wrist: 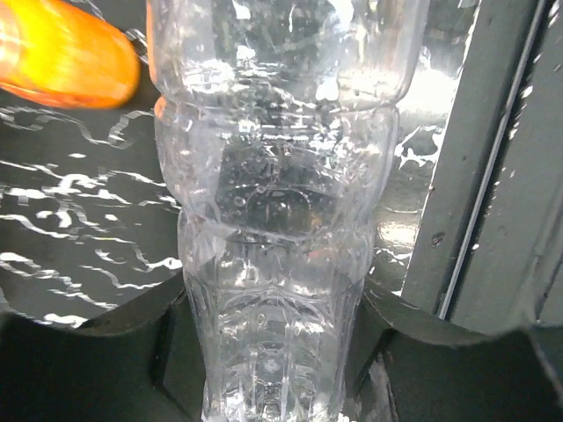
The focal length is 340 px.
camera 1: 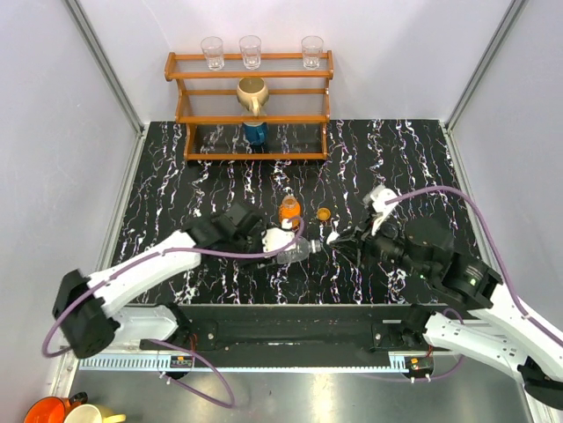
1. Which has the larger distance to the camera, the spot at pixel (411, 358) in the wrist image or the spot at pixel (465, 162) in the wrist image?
The spot at pixel (465, 162) in the wrist image.
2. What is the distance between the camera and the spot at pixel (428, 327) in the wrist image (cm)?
Approximately 7.3 cm.
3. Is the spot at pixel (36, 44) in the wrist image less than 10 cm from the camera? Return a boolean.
False
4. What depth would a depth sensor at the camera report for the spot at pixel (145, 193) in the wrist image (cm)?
Approximately 29.3 cm.
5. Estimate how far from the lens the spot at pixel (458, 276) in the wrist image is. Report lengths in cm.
Approximately 27.3 cm.
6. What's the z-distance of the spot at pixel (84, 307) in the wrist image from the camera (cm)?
Approximately 33.5 cm.
